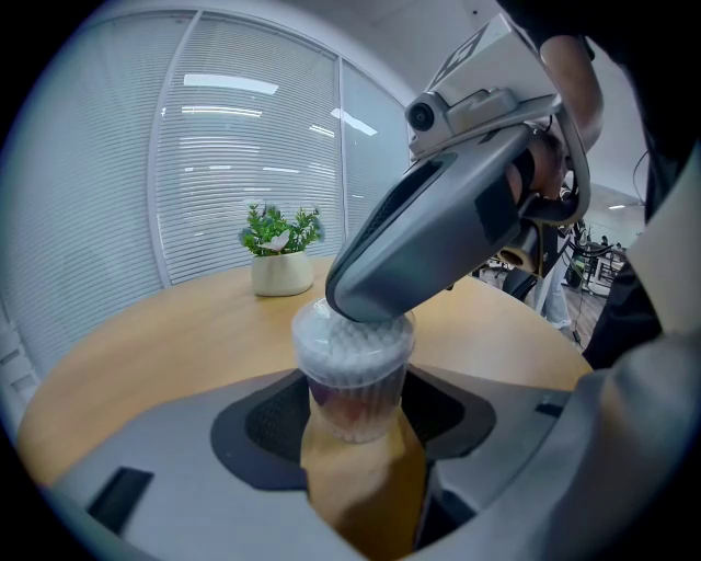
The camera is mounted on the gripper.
Looking through the camera, the container located at x=354, y=373 is about 6.6 cm away.
The distance between the lens and point x=471, y=305 is 22.8 cm.
From the camera, point x=232, y=218 is more distant than point x=268, y=308 by 39.8 cm.
From where the picture was taken, point x=437, y=356 is about 13.8 cm away.
Relative to the camera, point x=349, y=174 sits at a depth of 107.2 cm.
Out of point x=440, y=343 and point x=363, y=187, the one further from the camera is point x=363, y=187.
